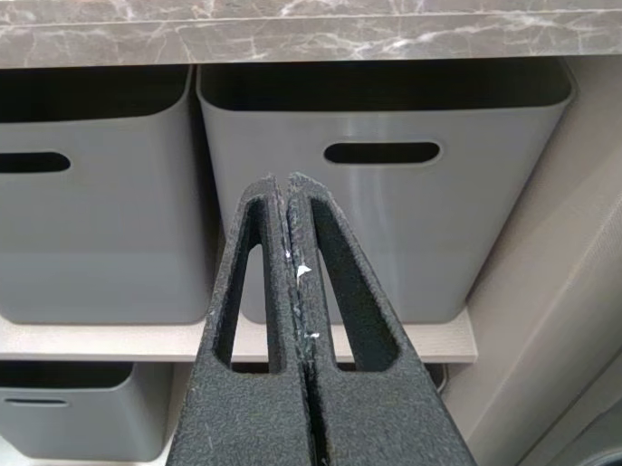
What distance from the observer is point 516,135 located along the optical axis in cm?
40.4

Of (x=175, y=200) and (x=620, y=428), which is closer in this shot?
(x=620, y=428)

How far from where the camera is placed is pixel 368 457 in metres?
0.072

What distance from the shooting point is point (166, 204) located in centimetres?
44.4

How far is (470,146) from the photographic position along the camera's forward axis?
16.05 inches

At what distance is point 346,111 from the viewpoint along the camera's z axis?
1.244 ft

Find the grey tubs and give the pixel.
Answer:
(16,194)

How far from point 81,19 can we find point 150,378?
0.600 meters

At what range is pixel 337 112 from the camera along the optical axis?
37.9 centimetres

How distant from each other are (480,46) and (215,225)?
0.329 meters

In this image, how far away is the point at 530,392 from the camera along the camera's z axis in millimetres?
540

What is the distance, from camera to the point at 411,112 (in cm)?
38.1

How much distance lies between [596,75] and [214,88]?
245 mm

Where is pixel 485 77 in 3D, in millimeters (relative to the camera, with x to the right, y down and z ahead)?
(130, -118, 456)

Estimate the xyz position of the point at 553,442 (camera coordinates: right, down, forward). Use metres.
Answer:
(0.218, 0.190, 0.567)

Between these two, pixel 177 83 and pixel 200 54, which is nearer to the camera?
pixel 200 54

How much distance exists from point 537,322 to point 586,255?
89 millimetres

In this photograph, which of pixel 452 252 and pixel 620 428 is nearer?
pixel 620 428
